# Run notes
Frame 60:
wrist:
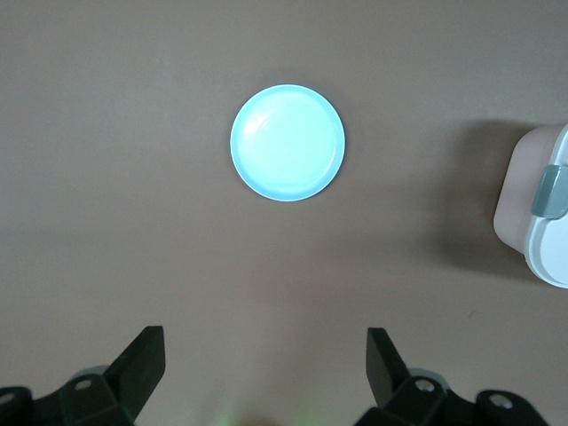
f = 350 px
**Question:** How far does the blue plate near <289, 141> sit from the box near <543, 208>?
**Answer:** about 14.3 in

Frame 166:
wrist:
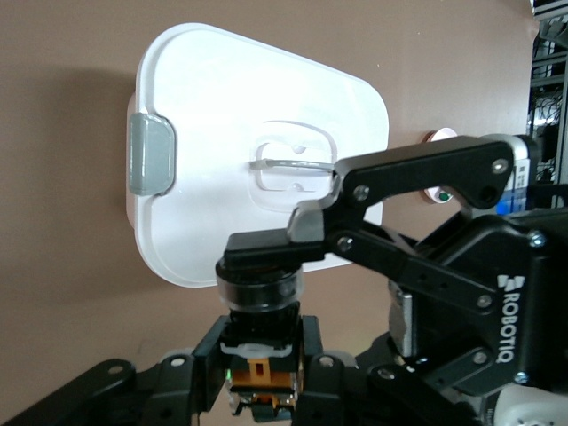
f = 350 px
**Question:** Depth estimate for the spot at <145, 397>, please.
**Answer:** about 4.1 in

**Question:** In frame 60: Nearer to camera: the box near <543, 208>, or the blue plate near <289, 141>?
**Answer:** the box

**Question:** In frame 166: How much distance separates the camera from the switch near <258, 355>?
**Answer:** about 5.1 in

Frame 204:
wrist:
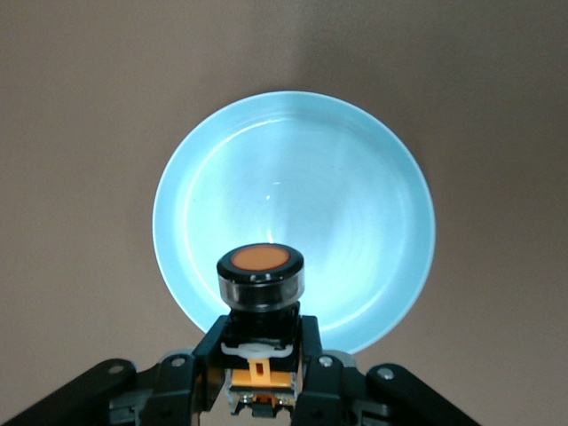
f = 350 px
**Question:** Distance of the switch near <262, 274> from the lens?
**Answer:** about 5.0 in

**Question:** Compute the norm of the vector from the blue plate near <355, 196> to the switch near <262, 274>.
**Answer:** about 4.8 in

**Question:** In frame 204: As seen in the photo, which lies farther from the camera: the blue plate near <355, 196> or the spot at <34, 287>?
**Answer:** the spot at <34, 287>

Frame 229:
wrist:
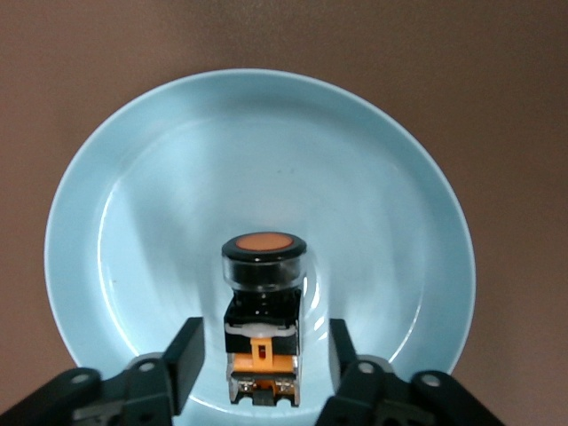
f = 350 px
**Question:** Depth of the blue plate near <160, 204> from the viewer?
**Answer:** about 6.1 in

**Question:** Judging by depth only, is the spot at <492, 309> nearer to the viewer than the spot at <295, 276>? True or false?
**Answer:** false

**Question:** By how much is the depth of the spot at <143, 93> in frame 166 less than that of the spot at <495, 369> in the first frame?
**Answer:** 14.2 in

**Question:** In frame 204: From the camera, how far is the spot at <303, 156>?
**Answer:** about 8.9 in

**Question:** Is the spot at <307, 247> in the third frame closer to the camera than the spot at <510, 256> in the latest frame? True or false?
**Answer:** false

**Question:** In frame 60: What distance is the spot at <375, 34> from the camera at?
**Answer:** about 20.9 in

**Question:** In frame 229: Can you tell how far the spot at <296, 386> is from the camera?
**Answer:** about 5.5 in

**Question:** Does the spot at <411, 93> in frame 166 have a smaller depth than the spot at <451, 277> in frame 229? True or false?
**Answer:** false

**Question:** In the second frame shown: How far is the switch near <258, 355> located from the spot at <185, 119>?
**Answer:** about 8.8 in

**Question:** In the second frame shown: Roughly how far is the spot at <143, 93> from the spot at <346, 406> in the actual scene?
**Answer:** about 10.5 in

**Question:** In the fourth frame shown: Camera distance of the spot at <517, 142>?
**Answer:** about 5.6 in

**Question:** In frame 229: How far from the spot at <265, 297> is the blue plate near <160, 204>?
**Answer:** about 2.5 in

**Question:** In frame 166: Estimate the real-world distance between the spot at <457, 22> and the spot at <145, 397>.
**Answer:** about 39.8 in

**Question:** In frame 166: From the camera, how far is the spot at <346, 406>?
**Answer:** about 4.1 in

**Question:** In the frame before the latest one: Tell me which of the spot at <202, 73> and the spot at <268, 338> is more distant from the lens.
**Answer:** the spot at <202, 73>

